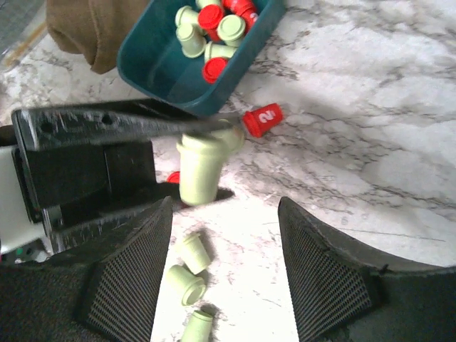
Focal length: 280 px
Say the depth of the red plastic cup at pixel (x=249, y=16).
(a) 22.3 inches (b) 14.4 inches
(b)
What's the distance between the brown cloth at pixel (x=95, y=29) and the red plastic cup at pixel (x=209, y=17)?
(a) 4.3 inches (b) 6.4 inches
(b)
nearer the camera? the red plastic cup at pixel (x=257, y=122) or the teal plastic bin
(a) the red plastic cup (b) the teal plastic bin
(a)
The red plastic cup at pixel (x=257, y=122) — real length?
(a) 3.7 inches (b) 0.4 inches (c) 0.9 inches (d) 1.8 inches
(d)
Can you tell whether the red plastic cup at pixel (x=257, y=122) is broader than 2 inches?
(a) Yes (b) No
(b)
